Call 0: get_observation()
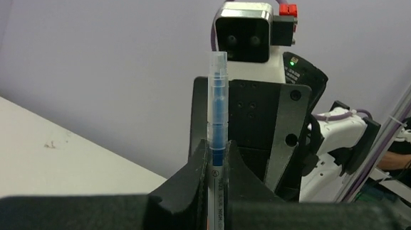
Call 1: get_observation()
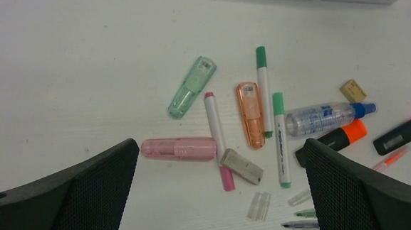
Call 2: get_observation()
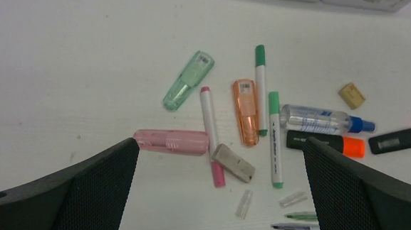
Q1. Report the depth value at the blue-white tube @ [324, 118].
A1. 346 mm

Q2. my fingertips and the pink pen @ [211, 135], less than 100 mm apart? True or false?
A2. false

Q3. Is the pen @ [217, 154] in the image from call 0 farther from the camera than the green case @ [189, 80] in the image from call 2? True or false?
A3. false

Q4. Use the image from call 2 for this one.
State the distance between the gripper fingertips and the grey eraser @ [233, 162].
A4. 174 mm

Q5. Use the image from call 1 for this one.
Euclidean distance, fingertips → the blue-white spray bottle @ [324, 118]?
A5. 242 mm

